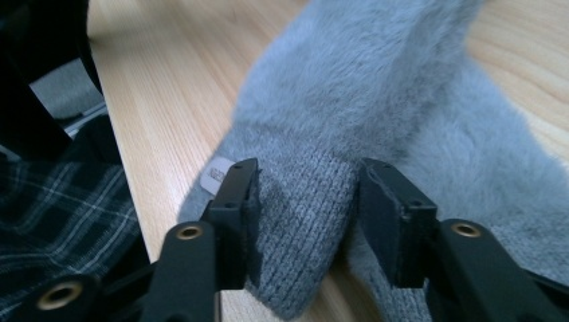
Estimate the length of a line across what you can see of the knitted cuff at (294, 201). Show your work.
Actual size ≈ 6.5 cm
Edges: (276, 130), (317, 287)
Apparent size = sqrt((317 - 276)^2 + (287 - 130)^2) = 162 px
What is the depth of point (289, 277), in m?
0.092
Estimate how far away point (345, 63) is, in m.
0.134
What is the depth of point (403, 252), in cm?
7.0
